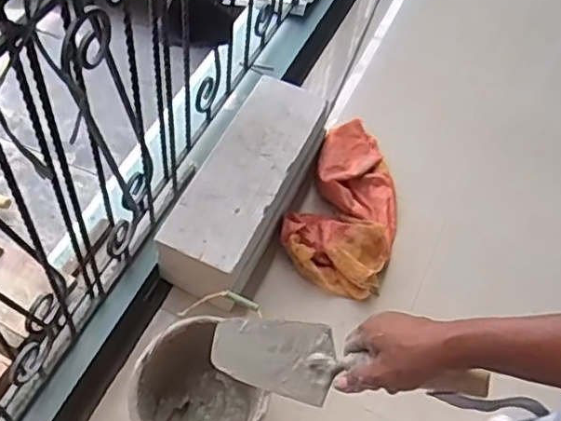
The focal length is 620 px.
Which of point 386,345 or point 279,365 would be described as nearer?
point 386,345

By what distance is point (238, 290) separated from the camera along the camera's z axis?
4.678 feet

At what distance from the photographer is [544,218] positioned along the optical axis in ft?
6.265

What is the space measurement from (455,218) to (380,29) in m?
0.710

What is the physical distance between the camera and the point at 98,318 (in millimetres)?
1412

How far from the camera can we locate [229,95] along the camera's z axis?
5.808 ft

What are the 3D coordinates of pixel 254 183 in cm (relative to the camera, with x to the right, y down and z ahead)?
(-6.6, -6.7, 150.7)

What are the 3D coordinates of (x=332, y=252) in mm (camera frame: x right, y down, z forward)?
(129, 107, 1597)

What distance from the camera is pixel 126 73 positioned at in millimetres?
1111

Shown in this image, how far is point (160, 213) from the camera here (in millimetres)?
1579

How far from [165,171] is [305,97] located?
43.8cm

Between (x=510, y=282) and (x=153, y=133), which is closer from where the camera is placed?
(x=153, y=133)

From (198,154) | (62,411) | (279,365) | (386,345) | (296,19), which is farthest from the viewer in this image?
(296,19)

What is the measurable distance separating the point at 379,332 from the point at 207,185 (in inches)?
35.64

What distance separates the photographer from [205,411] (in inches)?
54.01

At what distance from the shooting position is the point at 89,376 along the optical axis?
55.54 inches

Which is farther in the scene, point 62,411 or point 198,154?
point 198,154

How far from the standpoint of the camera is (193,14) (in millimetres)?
1349

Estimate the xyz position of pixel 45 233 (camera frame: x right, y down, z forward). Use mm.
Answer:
(-676, 65, 1746)

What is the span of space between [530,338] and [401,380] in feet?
0.400

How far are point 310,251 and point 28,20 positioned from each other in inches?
38.19

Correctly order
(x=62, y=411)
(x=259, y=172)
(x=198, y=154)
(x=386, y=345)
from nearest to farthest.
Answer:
(x=386, y=345) < (x=62, y=411) < (x=259, y=172) < (x=198, y=154)

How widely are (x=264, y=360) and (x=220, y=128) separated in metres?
1.180
